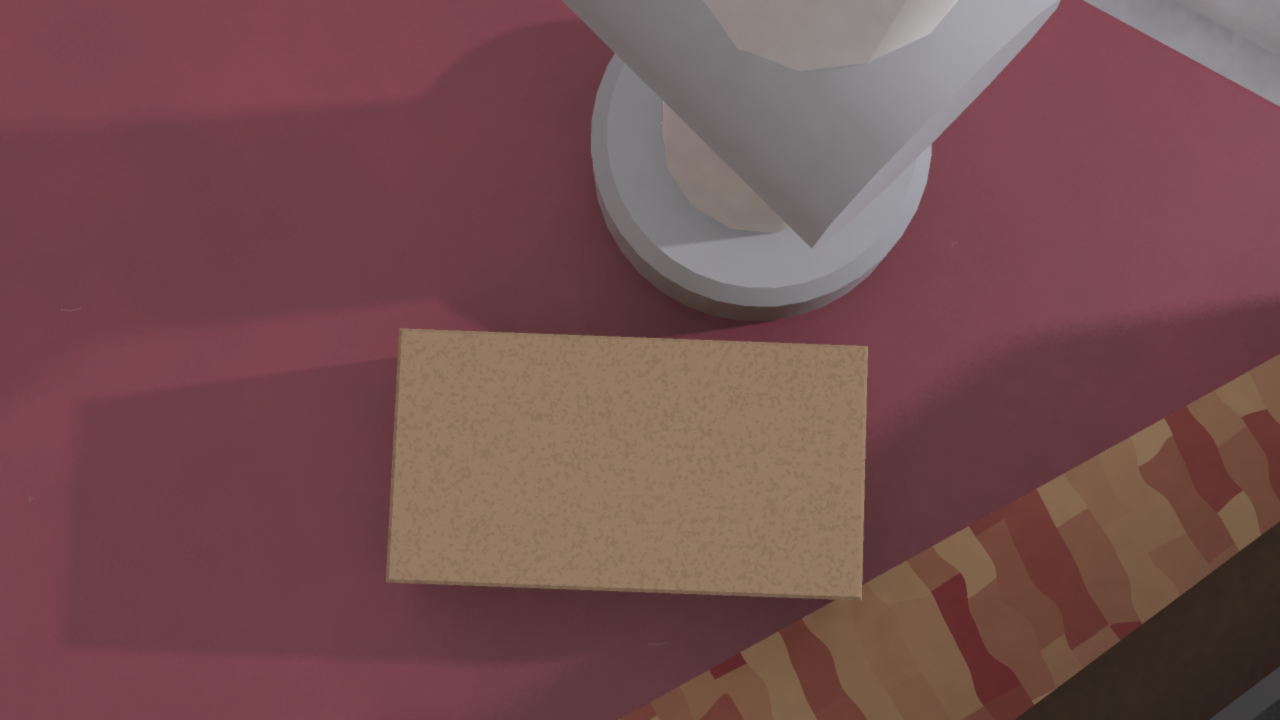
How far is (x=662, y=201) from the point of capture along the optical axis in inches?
17.83

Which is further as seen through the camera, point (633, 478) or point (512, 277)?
point (512, 277)

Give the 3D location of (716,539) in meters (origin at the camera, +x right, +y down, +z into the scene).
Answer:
(0.018, 0.041, 0.428)

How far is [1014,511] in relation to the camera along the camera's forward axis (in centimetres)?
47.9

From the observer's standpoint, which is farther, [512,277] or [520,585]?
[512,277]

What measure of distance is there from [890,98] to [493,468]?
155 millimetres

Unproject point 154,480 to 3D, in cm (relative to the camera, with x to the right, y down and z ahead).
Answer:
(-12.6, 3.1, 48.0)

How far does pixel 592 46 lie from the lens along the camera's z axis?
1.618ft

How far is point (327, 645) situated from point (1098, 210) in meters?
0.230

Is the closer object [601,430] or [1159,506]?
[601,430]

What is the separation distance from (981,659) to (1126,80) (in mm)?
157

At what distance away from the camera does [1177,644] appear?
0.429 m

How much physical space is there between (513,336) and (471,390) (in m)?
0.016

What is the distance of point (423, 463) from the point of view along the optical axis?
430mm

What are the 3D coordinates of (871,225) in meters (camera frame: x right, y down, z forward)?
(0.056, -0.033, 0.452)

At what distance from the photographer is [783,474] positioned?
42.9 centimetres

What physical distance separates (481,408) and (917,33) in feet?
0.530

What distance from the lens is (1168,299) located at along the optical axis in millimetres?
486

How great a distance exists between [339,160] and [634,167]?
86 mm

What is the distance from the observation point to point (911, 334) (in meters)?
0.485

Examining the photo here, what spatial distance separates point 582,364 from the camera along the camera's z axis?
1.418 feet
